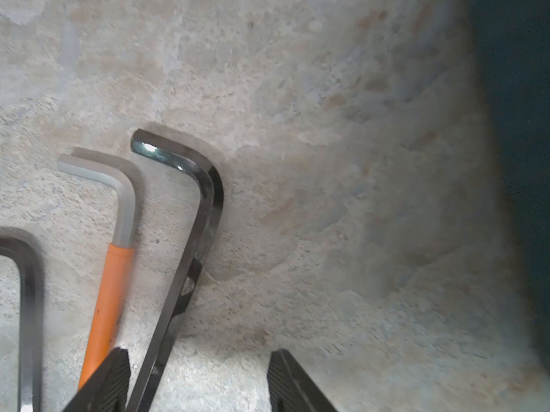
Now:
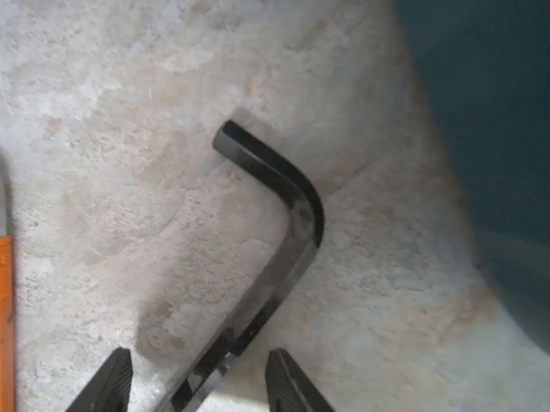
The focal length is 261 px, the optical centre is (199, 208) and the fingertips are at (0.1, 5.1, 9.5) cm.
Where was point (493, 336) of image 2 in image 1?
[537, 406]
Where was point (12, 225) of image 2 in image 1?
[135, 238]
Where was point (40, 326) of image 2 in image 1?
[141, 331]
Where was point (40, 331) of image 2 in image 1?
[139, 336]
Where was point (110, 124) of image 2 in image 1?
[243, 172]
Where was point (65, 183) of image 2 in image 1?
[191, 212]
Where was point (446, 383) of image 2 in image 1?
out of view
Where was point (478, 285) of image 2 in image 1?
[531, 361]
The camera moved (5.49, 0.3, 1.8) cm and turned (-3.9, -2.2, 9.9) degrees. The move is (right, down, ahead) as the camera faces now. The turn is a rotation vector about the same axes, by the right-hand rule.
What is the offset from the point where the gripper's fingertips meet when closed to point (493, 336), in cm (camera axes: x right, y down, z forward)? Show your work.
In image 1: (537, 406)
Lens distortion: small
With the camera's turn undone = (537, 406) rotated by (3.9, 2.2, -9.9) degrees = (579, 328)
Disparity in x = 579 - 493 = 86 px
Pixels from centre = 579 - 199 = 380 px
Depth = (focal length * move right - pixels from centre * move ahead) / disparity = (261 * 5.49 - 380 * 1.8) / 86 = (1432.89 - 684) / 86 = 748.89 / 86 = 8.7 cm
Right of the camera ~ 9.8 cm
Down from the camera ~ 4.0 cm
Offset = (right, down, depth) - fingertips = (9.8, 4.0, 8.7) - (0.1, 5.1, 9.5) = (9.7, -1.1, -0.8) cm
Would the fingertips close on that exact spot? no
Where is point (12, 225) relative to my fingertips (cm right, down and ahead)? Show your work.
In image 1: (135, 238)
Lens distortion: small
With the camera's turn undone = (135, 238) rotated by (3.9, 2.2, -9.9) degrees = (150, 230)
Disparity in x = 150 - 12 = 138 px
Pixels from centre = 150 - 199 = -49 px
Depth = (focal length * move right - pixels from centre * move ahead) / disparity = (261 * 5.49 - (-49) * 1.8) / 138 = (1432.89 - (-88.2)) / 138 = 1521.09 / 138 = 11.0 cm
Right of the camera = (x - centre x) * depth / focal length = (12 - 199) * 11.0 / 261 = -7.9 cm
Down from the camera = (y - centre y) * depth / focal length = (225 - 208) * 11.0 / 261 = 0.7 cm
Offset = (right, down, depth) - fingertips = (-7.9, 0.7, 11.0) - (0.1, 5.1, 9.5) = (-8.0, -4.4, 1.5) cm
Would the fingertips close on that exact spot? no
